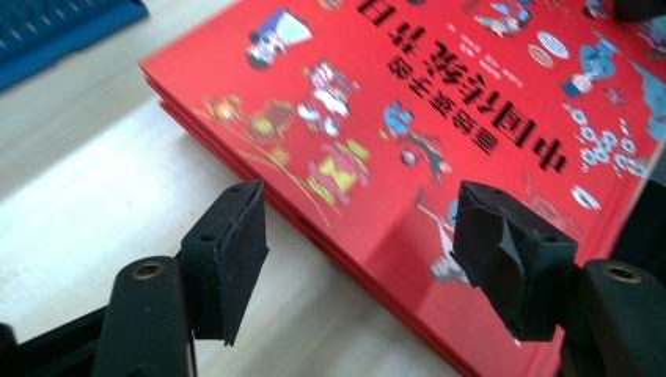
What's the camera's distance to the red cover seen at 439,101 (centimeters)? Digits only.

13.7

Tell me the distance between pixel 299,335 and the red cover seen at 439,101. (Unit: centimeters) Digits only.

10.7

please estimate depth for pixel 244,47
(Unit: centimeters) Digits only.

12.8

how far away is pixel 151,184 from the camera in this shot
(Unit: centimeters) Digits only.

14.1

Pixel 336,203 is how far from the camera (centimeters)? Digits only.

11.6

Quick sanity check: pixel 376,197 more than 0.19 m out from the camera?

No.

